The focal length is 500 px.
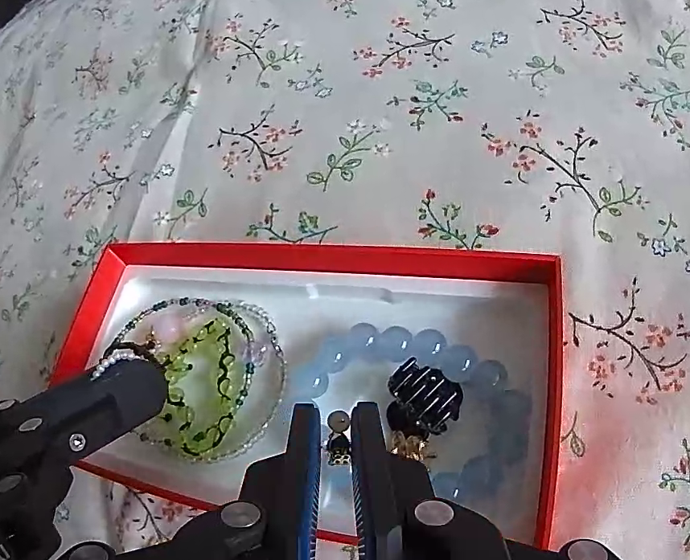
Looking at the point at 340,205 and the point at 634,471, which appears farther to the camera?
the point at 340,205

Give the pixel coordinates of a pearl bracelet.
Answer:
(109,357)

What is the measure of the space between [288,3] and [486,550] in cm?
34.1

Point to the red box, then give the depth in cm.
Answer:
(554, 370), 13.1 cm

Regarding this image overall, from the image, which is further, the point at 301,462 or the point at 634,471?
the point at 634,471

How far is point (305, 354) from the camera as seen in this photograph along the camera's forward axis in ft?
0.557

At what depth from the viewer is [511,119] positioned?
0.233 metres

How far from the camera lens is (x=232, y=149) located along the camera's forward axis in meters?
0.273

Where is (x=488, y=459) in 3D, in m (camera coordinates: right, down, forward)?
(0.042, 0.052, 0.134)

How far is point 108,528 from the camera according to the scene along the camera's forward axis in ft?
0.618

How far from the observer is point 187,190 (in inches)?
10.66

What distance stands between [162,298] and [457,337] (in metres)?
0.117

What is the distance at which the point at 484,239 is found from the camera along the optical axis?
0.212m

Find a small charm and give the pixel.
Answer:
(335, 444)

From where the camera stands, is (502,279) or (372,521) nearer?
(372,521)

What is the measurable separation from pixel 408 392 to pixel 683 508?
115 millimetres

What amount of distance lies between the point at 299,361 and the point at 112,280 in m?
0.093

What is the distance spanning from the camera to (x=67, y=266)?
0.873 ft

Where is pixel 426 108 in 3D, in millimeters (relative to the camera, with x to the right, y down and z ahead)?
(43, -91, 248)

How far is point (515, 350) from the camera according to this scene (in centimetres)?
14.8
